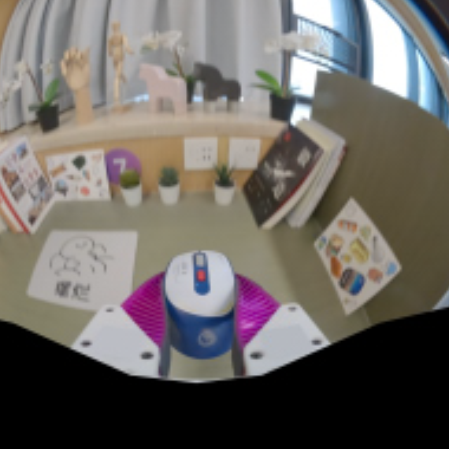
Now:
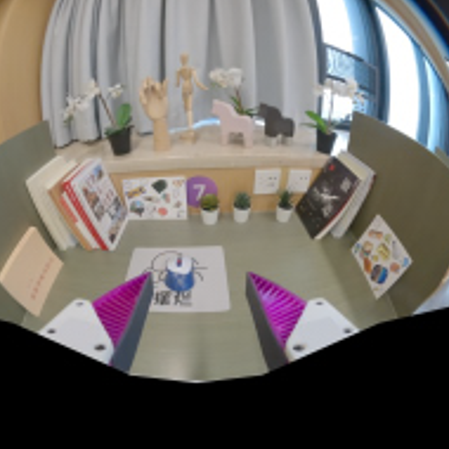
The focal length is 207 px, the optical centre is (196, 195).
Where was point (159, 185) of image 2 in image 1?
[79, 161]
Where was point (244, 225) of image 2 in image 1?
[173, 207]
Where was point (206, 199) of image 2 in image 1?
[125, 175]
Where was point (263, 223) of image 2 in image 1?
[197, 205]
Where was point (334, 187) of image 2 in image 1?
[288, 161]
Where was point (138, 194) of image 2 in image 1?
[60, 173]
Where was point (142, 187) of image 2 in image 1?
[64, 165]
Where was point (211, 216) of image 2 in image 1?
[132, 195]
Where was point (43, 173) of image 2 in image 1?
out of view
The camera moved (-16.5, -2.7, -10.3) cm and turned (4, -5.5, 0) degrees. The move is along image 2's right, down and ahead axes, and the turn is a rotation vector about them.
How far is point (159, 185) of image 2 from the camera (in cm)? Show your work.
Match in image 1: (79, 161)
Lens distortion: too large to triangulate
Estimated depth: about 65.6 cm
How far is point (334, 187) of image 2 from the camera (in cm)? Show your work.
Match in image 1: (288, 161)
Lens distortion: too large to triangulate
Estimated depth: about 54.2 cm
